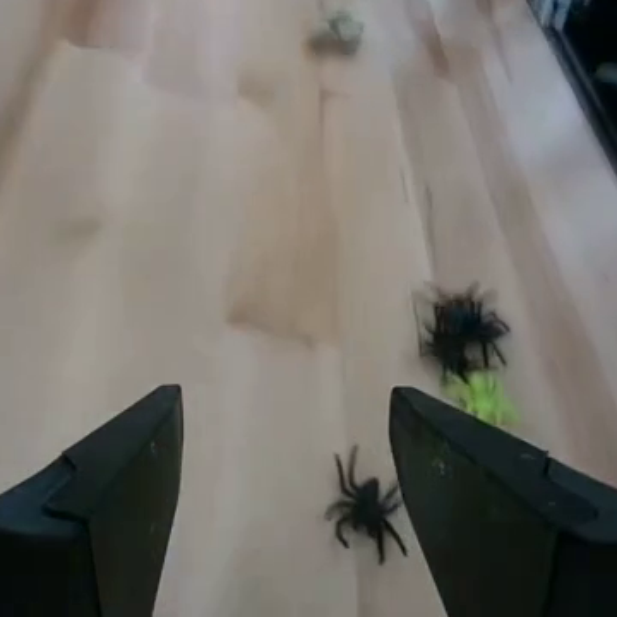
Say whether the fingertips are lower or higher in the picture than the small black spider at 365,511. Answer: In the picture, the fingertips appear higher than the small black spider at 365,511.
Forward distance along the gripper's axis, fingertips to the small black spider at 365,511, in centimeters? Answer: 4.6 centimeters from the fingertips.
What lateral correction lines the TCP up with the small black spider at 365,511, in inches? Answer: Around 1.2 inches to the right.
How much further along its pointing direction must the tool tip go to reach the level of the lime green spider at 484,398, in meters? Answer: 0.088 meters or so.
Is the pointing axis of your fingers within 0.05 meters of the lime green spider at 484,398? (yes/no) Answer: no
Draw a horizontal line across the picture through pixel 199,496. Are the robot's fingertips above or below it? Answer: In the picture, the robot's fingertips are above pixel 199,496.
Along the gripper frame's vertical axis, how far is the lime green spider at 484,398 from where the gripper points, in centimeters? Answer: Move the gripper 4.6 centimeters down.
